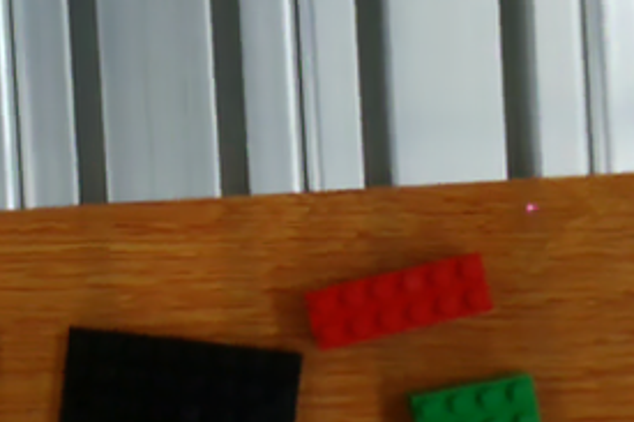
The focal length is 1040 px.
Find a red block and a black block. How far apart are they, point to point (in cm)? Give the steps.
Red block: pixel (367, 310), depth ≈ 27.6 cm
Black block: pixel (171, 397), depth ≈ 28.1 cm
Offset in the image plane ≈ 5.7 cm
Depth offset = 28.1 - 27.6 = 0.5 cm
Distance = √(offset in the image plane² + depth offset²) = √(5.7² + 0.5²) = 5.7 cm
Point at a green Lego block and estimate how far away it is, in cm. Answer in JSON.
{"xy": [473, 416], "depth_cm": 27.8}
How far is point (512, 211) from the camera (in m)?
0.288
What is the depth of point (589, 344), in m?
0.288
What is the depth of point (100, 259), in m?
0.287
